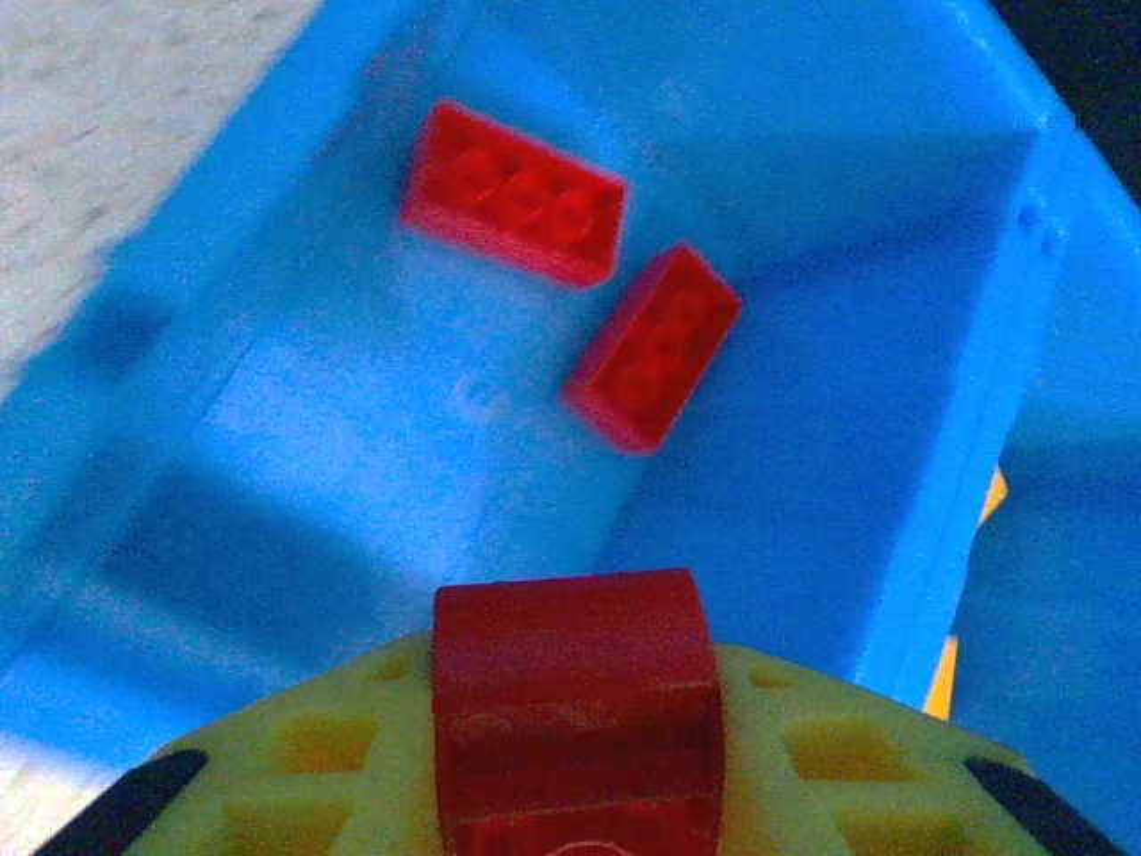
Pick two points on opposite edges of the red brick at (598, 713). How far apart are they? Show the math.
Real span ≈ 3.0 cm
Opposite edges: (435, 713), (722, 713)
Span in the image = 722 - 435 = 287 px
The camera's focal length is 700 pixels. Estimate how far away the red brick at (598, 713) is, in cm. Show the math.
Distance = focal length · real span / span in the image = 700 · 3.0 / 287 = 7.3 cm
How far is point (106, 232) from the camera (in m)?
0.18
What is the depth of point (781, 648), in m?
0.16
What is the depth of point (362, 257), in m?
0.20
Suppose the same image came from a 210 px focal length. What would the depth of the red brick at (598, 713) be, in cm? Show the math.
Distance = focal length · real span / span in the image = 210 · 3.0 / 287 = 2.2 cm
